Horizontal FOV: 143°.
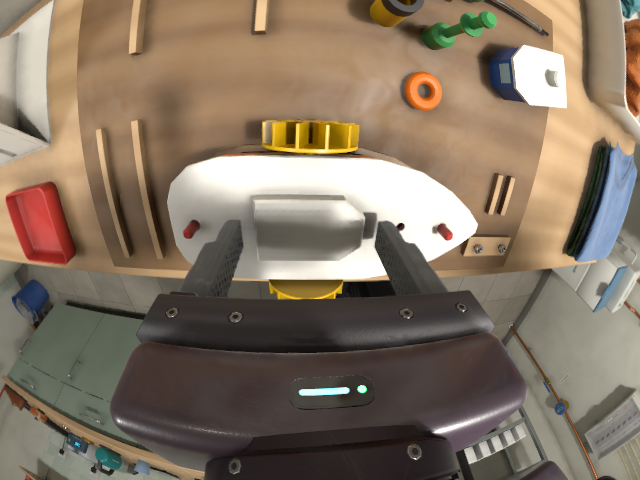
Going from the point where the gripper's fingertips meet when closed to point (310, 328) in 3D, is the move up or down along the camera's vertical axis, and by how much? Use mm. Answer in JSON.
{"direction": "down", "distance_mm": 28}

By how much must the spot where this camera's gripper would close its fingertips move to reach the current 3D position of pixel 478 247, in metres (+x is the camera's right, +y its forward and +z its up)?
(0.180, 0.080, -0.012)

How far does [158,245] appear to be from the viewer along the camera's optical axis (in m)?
0.222

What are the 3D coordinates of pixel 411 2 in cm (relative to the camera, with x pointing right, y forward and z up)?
(6.3, 11.5, 16.4)

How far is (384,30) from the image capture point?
151 millimetres

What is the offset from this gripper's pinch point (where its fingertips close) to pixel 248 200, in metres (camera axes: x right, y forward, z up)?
(-0.041, 0.000, 0.022)

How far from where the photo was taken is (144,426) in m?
0.036

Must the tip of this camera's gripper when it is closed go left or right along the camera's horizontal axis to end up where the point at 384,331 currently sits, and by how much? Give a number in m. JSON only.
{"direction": "right", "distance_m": 0.024}

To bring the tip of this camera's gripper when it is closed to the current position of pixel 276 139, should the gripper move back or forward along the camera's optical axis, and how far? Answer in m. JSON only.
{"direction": "back", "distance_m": 0.024}

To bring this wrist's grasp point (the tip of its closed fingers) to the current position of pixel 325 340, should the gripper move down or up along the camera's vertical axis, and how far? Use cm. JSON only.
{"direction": "down", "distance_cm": 3.0}

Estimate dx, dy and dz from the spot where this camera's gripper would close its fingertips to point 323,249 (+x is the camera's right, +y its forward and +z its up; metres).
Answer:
(0.009, 0.009, -0.011)

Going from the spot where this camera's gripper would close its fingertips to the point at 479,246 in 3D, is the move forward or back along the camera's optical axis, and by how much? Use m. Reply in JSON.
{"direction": "forward", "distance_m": 0.080}

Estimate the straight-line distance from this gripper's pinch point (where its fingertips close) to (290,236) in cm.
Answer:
1.3

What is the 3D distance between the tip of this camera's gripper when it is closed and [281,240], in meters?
0.020

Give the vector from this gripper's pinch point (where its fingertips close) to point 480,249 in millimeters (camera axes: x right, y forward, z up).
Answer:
(186, 84, -15)

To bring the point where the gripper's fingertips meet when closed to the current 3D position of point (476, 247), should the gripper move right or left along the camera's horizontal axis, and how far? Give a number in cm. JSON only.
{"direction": "right", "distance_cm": 17.8}

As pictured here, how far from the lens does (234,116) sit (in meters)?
0.180
